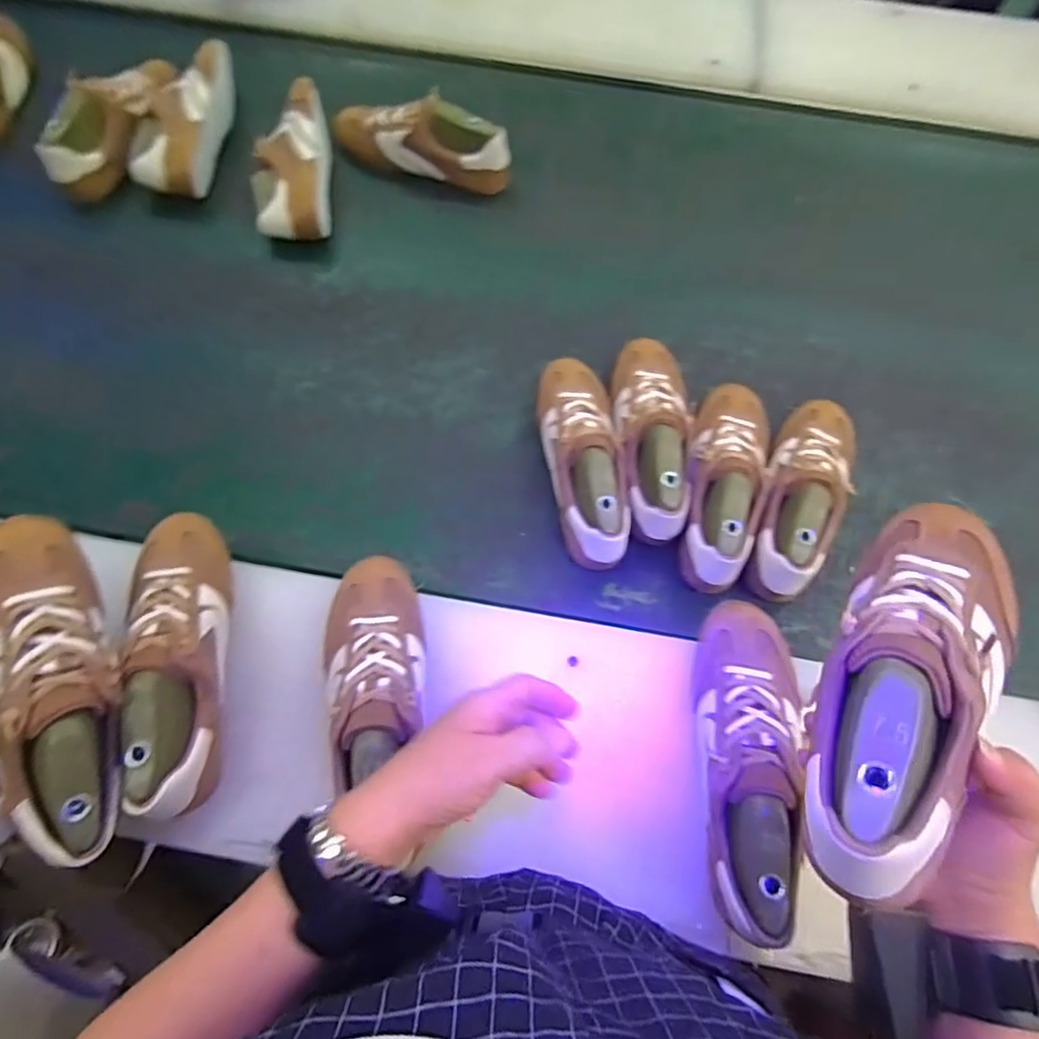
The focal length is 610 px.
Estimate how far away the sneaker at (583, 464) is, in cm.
65.4
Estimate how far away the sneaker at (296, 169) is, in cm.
80.5
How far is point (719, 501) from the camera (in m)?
0.61
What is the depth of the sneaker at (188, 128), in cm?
83.5
